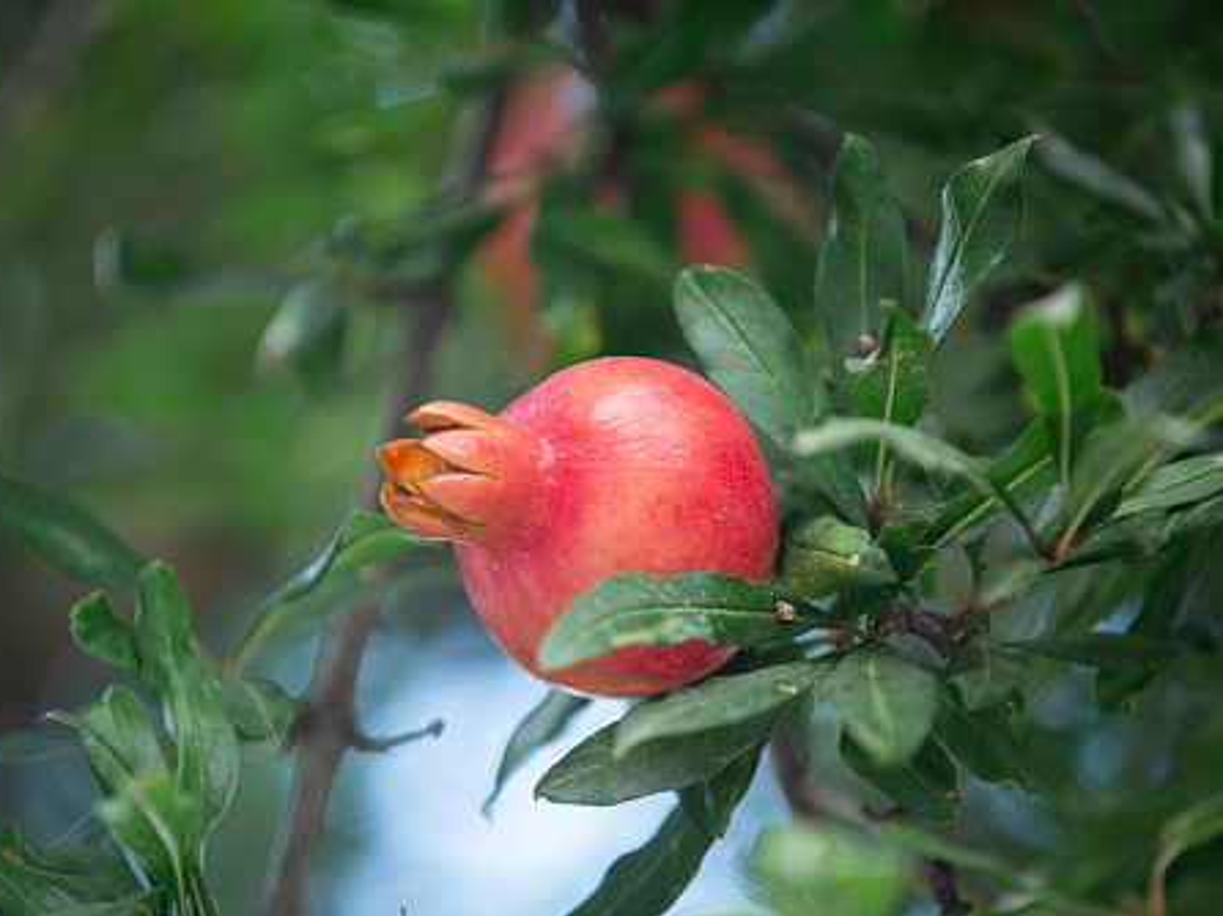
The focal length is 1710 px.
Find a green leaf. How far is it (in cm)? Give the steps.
Position in the image: (675, 615)
Endpoints: (549, 632), (843, 621)
Size in pixels = √((843 − 549)² + (632 − 621)²) = 294 px
Actual size ≈ 6.4 cm
Depth = focal length × actual size ÷ size in pixels = 1710 × 6.4 ÷ 294 = 37.2 cm
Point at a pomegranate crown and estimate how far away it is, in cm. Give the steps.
Position in the image: (459, 475)
Endpoints: (385, 473), (536, 475)
Size in pixels = √((536 − 385)² + (475 − 473)²) = 151 px
Actual size ≈ 3.6 cm
Depth = focal length × actual size ÷ size in pixels = 1710 × 3.6 ÷ 151 = 40.8 cm
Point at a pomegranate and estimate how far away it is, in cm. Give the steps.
Position in the image: (588, 505)
Endpoints: (382, 495), (774, 514)
Size in pixels = √((774 − 382)² + (514 − 495)²) = 392 px
Actual size ≈ 9.3 cm
Depth = focal length × actual size ÷ size in pixels = 1710 × 9.3 ÷ 392 = 40.6 cm
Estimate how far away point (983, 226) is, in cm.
41.0
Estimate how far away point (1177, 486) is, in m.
0.394
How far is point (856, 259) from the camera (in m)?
0.445
